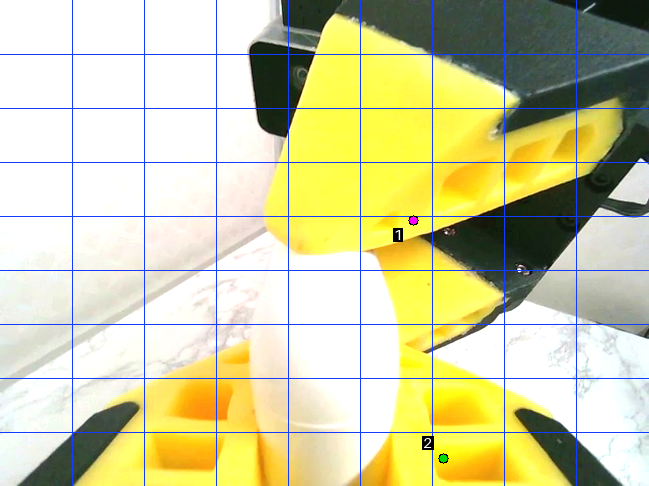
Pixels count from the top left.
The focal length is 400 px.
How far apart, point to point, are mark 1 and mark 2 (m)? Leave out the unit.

0.034

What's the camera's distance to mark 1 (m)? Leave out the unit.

0.062

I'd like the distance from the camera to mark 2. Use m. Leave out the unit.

0.054

